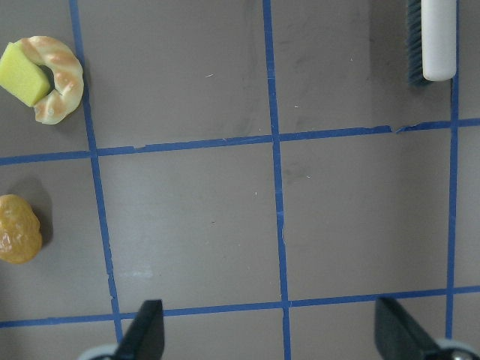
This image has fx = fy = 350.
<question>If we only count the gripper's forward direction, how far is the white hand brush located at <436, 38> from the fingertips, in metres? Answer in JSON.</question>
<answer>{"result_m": 0.244}</answer>
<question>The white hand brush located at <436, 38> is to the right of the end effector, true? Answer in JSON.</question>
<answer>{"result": true}</answer>
